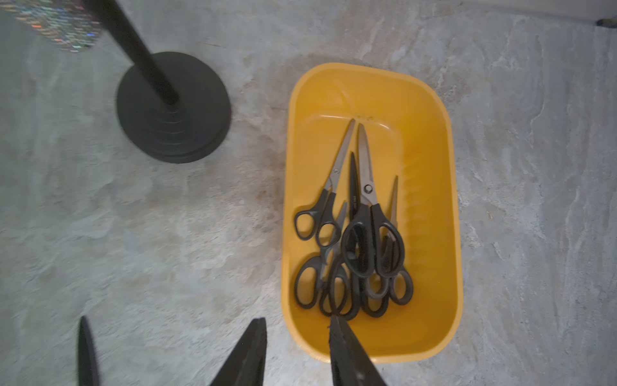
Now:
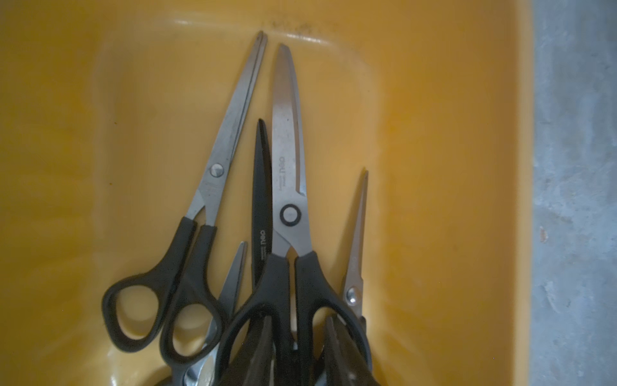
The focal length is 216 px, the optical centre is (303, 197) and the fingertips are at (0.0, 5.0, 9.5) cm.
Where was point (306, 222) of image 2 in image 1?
[375, 192]
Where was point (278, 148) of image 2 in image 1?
[361, 163]
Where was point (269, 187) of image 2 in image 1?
[358, 178]
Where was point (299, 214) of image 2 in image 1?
[372, 188]
